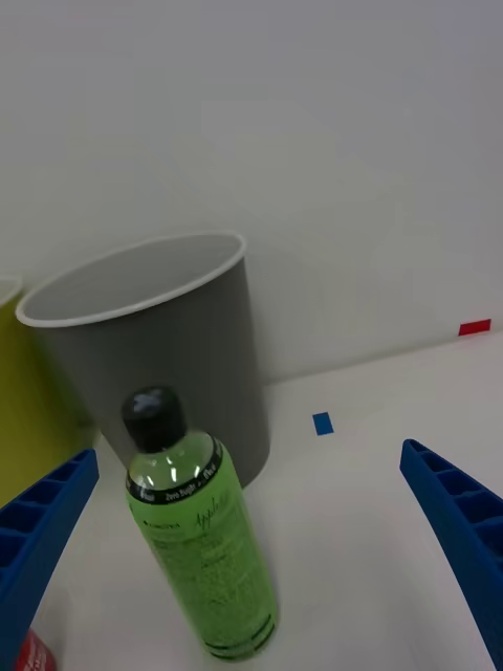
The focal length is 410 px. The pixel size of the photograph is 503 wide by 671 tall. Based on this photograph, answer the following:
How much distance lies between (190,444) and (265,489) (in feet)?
0.694

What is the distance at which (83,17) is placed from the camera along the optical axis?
13.80 inches

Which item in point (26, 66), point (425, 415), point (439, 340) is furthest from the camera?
point (439, 340)

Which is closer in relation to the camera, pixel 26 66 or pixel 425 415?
pixel 26 66

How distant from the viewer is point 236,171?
426 mm

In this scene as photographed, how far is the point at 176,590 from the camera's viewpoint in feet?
0.812

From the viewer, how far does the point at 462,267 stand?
510 mm

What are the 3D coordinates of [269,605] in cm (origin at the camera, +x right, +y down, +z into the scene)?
(1.4, 18.5, 28.1)

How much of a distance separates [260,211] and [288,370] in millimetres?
220

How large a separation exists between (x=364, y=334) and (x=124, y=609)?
1.316ft

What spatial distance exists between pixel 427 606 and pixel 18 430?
37.9 centimetres

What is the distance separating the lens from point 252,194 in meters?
0.439

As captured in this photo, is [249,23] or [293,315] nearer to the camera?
[249,23]

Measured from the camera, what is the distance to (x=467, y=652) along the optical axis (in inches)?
10.27

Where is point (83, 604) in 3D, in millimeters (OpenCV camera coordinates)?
(-141, 226, 343)

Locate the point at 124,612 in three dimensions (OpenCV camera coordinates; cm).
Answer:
(-10.2, 22.4, 32.9)

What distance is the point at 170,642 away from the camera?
0.994ft

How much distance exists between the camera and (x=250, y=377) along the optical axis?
38.5 centimetres

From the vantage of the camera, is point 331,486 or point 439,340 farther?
point 439,340

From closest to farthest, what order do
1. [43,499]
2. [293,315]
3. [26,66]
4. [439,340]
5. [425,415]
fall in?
[43,499] < [26,66] < [425,415] < [293,315] < [439,340]

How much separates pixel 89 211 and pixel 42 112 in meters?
0.096

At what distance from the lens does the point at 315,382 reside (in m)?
0.548

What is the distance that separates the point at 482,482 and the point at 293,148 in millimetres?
367
